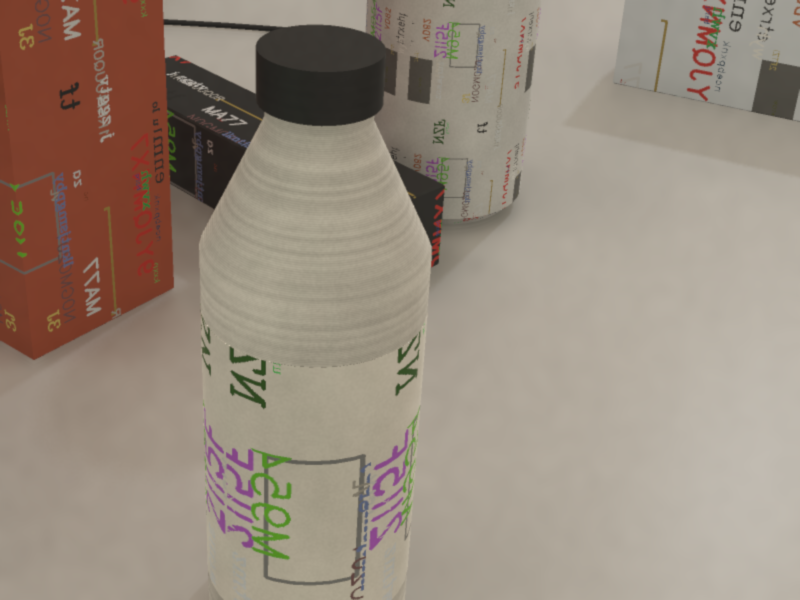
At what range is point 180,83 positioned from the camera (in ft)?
2.035

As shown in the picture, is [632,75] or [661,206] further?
[632,75]

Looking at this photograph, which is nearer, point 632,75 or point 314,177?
point 314,177

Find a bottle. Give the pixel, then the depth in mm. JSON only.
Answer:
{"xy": [313, 336], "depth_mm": 311}

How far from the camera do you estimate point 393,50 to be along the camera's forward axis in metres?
0.559

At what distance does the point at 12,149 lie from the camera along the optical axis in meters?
0.444

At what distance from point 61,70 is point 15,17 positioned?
0.028m

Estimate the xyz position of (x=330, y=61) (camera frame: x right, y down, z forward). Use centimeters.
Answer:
(-1.6, -5.4, 29.7)

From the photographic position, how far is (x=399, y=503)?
0.356 meters

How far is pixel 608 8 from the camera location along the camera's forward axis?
86.5 cm

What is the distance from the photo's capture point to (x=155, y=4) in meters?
0.472

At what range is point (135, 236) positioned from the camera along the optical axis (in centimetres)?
50.8

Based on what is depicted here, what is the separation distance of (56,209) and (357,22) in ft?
1.264

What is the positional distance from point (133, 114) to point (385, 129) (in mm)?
133

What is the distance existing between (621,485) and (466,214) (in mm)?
181

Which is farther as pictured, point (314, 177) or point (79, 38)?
point (79, 38)

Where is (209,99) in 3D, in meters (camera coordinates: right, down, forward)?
(-0.087, -0.092, 0.606)

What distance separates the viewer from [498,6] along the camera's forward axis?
1.779 ft
